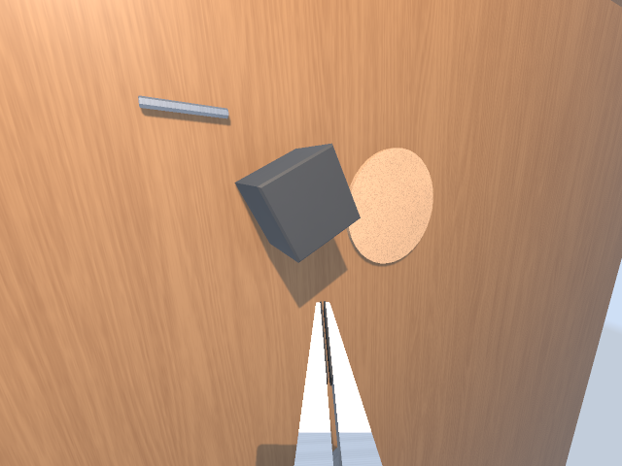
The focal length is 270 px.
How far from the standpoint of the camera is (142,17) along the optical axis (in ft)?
0.415

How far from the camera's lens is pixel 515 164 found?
31.4cm

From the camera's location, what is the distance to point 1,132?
0.112m

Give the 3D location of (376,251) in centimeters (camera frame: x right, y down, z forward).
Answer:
(5.6, 1.6, 22.8)

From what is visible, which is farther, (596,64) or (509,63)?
(596,64)

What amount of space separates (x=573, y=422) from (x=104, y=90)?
1185mm

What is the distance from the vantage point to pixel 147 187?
0.464 feet

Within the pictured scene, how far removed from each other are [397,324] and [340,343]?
0.172 metres

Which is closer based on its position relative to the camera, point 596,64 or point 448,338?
point 448,338

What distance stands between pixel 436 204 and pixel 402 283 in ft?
0.277

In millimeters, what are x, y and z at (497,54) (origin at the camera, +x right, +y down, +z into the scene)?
(180, -172, 257)

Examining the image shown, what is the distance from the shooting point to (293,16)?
159 millimetres

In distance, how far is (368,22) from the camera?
0.184 meters

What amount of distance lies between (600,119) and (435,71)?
38.2 cm

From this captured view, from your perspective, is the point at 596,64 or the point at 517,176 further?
the point at 596,64

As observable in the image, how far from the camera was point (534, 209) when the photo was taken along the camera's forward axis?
36.0 centimetres

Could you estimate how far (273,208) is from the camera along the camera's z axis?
0.423ft

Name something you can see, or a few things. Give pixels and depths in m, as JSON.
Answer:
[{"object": "cube", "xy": [300, 200], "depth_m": 0.135}, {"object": "coaster", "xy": [391, 205], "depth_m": 0.225}]
